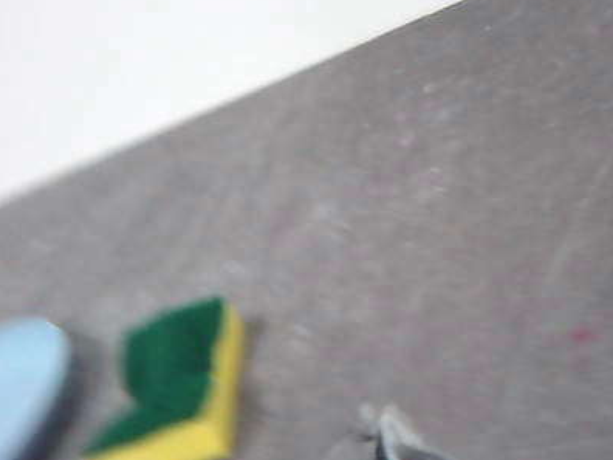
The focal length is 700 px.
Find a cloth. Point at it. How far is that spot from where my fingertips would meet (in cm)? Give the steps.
Where the fingertips would meet: at (380, 430), depth ≈ 13.4 cm
Cloth: at (175, 395), depth ≈ 33.8 cm
Forward = object depth - fingertip depth = 33.8 - 13.4 = 20.4 cm
Right of the fingertips ≈ -9.9 cm
Down from the fingertips ≈ 2.3 cm
Total distance = sqrt(forward^2 + right^2 + down^2) = sqrt(20.4^2 + (-9.9)^2 + 2.3^2) = 22.8 cm
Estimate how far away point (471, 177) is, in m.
0.43
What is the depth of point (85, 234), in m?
0.66
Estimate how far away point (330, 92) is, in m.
0.67
